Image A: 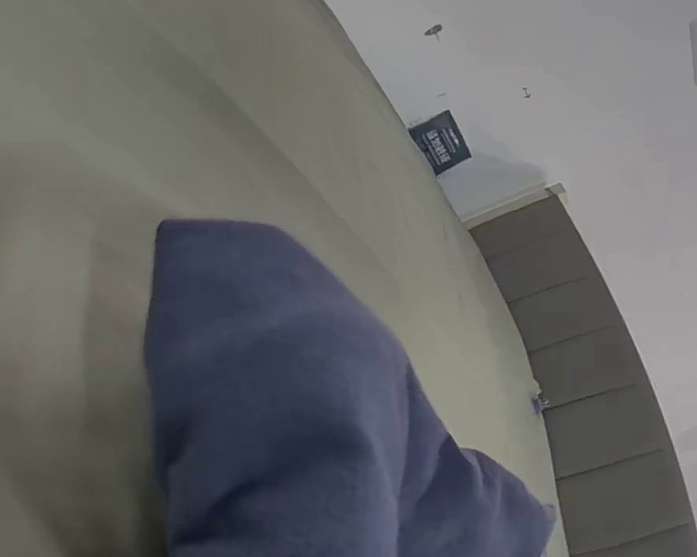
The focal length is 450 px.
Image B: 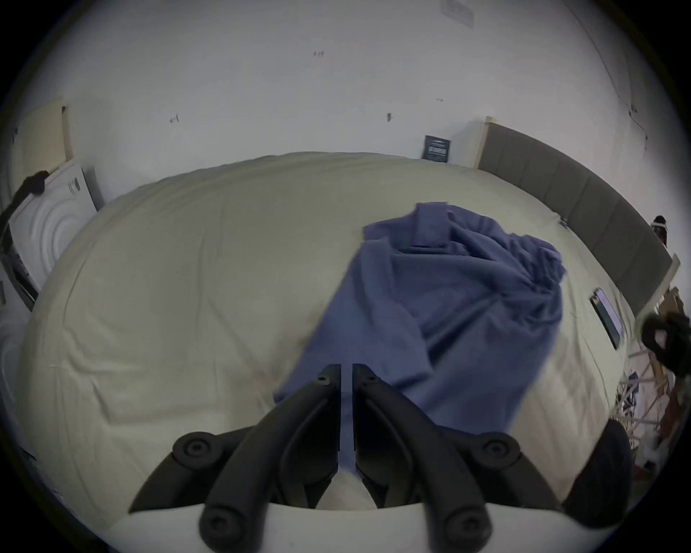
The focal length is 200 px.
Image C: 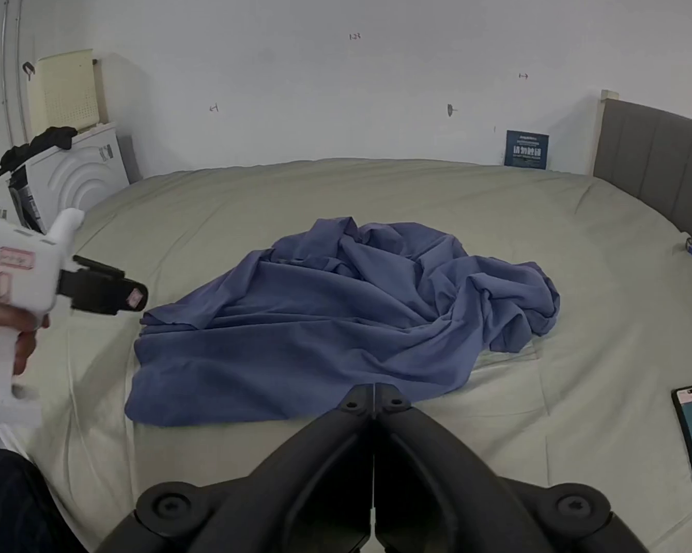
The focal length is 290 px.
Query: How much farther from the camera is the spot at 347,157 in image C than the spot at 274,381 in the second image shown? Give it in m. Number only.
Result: 0.93
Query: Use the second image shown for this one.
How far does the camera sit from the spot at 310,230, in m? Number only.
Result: 0.31
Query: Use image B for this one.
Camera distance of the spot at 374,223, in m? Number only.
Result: 0.32
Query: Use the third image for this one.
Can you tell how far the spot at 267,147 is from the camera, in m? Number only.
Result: 1.13
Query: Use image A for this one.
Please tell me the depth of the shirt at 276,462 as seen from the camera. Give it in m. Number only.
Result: 0.07
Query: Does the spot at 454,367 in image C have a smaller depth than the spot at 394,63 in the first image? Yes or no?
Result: Yes
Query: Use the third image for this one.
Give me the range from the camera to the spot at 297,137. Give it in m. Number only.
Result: 1.08
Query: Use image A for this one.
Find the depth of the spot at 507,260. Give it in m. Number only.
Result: 1.20
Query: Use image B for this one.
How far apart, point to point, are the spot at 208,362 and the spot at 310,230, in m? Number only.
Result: 0.23
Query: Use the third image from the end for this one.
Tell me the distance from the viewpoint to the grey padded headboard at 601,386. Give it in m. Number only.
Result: 0.88
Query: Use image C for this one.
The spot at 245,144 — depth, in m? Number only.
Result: 1.14
